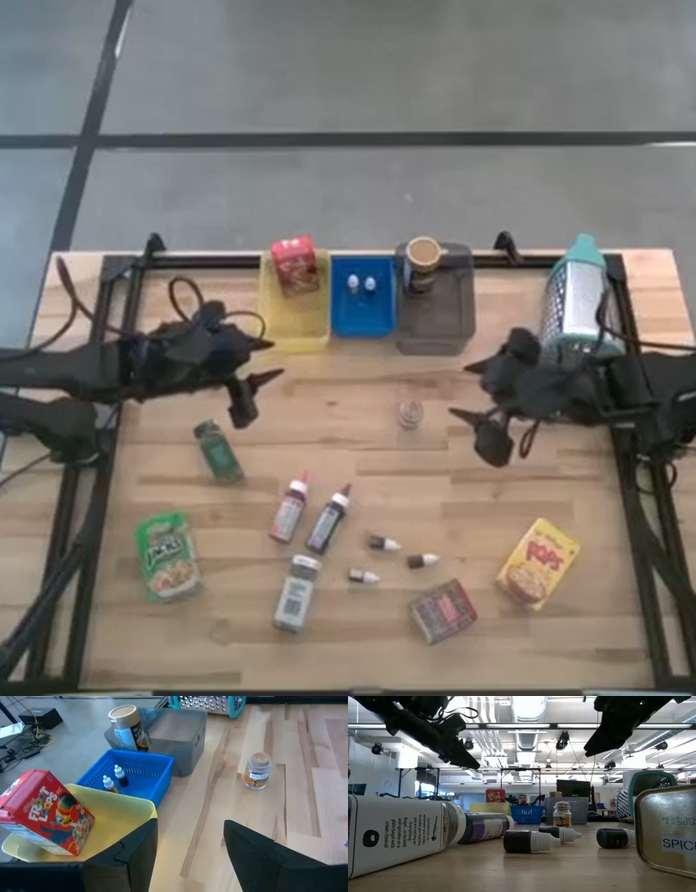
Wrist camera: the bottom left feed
### Figure out the distance from the fingertips to the red cereal box seen at column 46, row 813.
21.3 cm

### Determine the displacement, expressed in the gripper frame, that brings the fingertips to the brown cup seen at column 126, row 727.
10.7 cm left / 6.3 cm up / 27.3 cm forward

